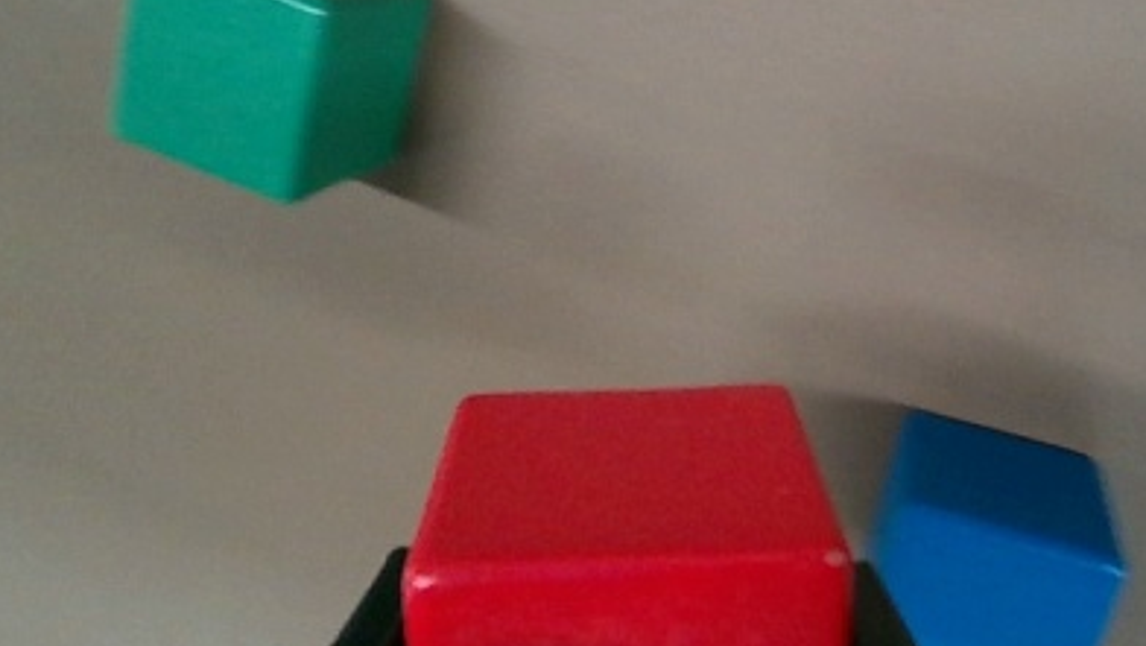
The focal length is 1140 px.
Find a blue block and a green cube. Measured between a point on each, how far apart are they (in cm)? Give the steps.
Blue block: pixel (1001, 553), depth ~ 24.3 cm
Green cube: pixel (270, 59), depth ~ 24.5 cm
Gap in the image plane ~ 19.1 cm
Depth gap = 24.5 - 24.3 = 0.2 cm
Total distance = sqrt(gap in the image plane**2 + depth gap**2) = sqrt(19.1**2 + 0.2**2) = 19.1 cm
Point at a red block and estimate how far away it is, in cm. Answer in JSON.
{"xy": [627, 624], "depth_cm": 12.6}
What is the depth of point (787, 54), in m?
0.27
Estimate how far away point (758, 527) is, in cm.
13.2
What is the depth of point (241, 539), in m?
0.34
